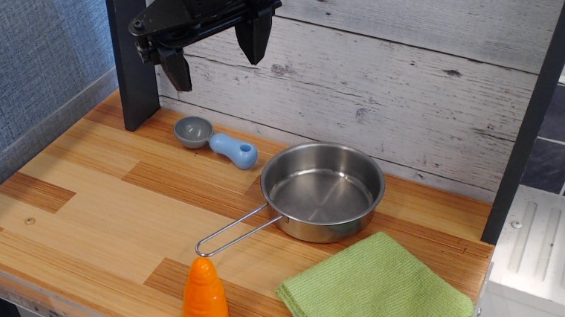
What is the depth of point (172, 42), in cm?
39.0
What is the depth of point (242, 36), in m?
0.436
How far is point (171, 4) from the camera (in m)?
0.378
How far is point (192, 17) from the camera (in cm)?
37.1
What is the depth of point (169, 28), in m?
0.371
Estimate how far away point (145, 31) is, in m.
0.371
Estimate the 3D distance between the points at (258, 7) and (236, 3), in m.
0.022
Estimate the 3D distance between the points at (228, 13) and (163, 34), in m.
0.046
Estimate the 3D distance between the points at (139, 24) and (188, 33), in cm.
3.4
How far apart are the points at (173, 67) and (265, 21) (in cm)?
6.8
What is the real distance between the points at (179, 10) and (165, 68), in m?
0.038
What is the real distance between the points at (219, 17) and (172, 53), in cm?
3.7
